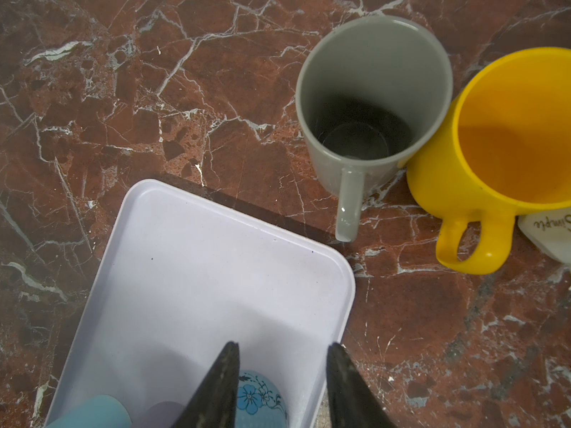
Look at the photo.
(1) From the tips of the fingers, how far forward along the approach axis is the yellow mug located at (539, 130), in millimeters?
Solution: 108 millimeters
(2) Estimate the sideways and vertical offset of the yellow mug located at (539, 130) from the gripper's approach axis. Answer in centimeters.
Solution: Right by 18.0 centimeters; up by 6.3 centimeters
